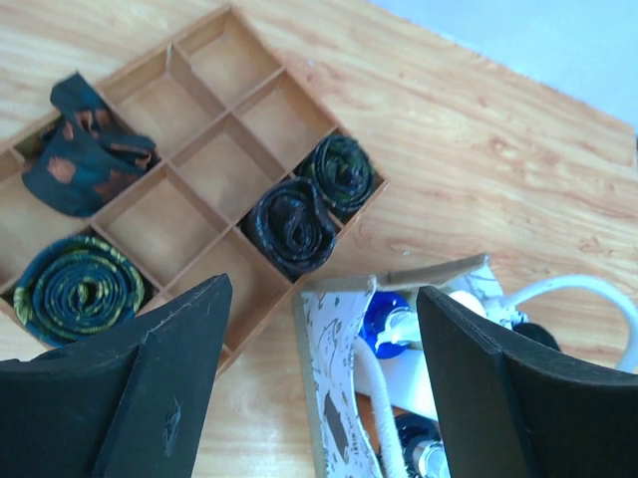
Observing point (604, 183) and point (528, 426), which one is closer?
point (528, 426)

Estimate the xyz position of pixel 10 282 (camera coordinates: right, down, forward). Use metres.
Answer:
(-0.241, 0.031, 0.294)

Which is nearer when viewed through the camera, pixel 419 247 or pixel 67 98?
pixel 67 98

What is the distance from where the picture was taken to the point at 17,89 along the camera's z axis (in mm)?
358

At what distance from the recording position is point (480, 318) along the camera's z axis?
107 millimetres

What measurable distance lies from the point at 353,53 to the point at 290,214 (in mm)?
280

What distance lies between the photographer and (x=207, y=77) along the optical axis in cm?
43.4

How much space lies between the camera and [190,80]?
408mm

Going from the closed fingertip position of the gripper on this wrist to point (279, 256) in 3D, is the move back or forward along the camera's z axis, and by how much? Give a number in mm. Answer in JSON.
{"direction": "forward", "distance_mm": 218}

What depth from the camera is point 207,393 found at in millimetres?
127

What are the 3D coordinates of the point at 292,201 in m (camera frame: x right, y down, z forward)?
(-0.032, -0.040, 0.383)

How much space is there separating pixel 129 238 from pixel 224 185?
0.110 metres

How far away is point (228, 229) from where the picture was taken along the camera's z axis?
0.369 meters

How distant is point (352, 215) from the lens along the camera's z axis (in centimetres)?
42.3

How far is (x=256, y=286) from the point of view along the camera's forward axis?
415 millimetres

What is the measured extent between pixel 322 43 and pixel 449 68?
0.210 metres

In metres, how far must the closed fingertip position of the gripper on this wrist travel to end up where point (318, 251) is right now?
0.238

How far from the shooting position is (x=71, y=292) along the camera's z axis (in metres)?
0.316

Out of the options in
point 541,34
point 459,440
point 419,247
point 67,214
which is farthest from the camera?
point 541,34

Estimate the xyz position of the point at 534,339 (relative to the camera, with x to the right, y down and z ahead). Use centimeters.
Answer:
(26.7, 12.3, 49.1)

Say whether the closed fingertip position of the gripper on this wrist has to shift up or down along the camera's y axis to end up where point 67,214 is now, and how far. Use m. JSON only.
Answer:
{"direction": "up", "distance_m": 0.041}

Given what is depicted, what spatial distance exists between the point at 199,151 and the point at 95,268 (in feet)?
0.536

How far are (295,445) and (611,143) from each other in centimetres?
77.0

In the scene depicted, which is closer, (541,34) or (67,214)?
(67,214)

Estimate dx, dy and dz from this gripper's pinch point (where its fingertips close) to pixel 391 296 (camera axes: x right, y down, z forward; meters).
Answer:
(0.055, 0.026, 0.170)

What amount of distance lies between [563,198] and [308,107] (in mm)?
468

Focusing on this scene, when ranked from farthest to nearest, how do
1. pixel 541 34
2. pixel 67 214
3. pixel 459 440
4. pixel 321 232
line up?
pixel 541 34
pixel 321 232
pixel 67 214
pixel 459 440
